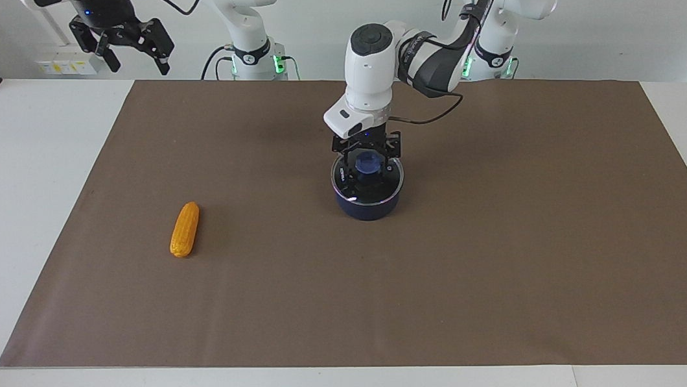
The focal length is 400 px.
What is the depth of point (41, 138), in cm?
109.6
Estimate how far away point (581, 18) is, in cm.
182.4
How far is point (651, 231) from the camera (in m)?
0.957
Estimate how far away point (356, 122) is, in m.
0.725
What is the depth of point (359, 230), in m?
0.946
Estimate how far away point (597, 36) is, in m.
1.898
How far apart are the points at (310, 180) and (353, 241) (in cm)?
20.3
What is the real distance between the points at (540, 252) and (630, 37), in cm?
153.4
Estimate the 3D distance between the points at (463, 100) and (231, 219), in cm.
74.0
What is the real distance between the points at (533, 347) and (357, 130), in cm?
55.8
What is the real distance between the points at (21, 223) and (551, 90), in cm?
146.3
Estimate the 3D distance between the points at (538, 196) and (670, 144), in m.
0.452
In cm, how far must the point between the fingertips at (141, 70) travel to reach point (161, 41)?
10.6
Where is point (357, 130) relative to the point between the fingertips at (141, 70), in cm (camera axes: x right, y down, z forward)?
38.7, 10.6, 2.4
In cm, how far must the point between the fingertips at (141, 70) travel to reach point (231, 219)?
40.4
